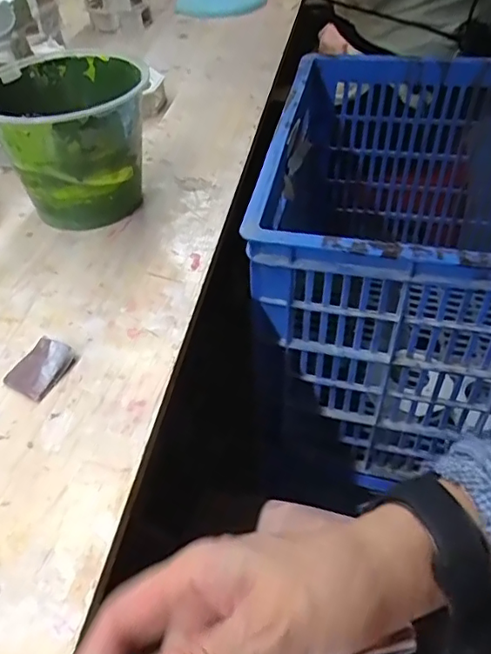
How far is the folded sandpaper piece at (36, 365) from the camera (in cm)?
43.4
